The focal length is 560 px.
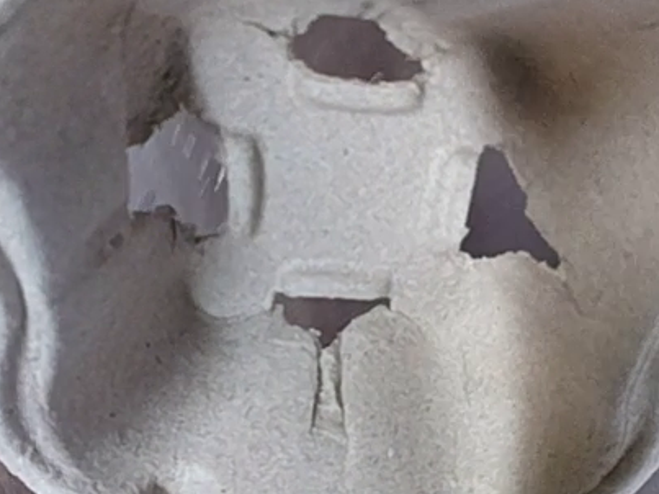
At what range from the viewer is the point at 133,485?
0.07 meters

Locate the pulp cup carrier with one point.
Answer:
(339, 291)

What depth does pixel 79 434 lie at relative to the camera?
0.07 meters

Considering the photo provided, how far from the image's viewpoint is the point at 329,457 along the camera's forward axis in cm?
8.3

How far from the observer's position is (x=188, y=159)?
0.22m

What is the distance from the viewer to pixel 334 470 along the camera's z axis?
0.268 ft
